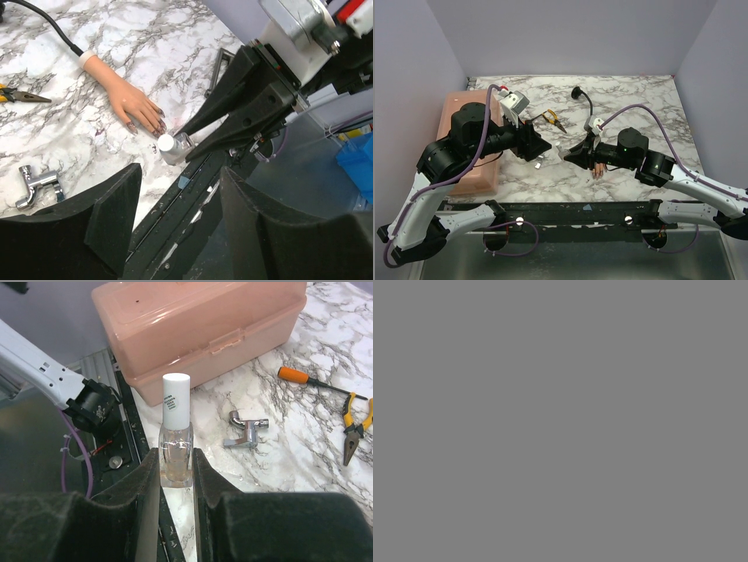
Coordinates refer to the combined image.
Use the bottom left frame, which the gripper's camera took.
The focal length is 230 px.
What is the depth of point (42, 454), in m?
0.53
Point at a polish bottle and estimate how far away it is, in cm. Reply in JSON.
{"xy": [176, 435], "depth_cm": 13.2}
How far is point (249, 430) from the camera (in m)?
0.45
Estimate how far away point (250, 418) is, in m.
0.50
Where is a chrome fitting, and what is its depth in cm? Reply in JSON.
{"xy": [248, 430], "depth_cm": 45.4}
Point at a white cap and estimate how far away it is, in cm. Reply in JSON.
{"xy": [176, 398], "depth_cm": 12.5}
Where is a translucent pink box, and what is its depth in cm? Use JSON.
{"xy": [198, 323], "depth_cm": 41.8}
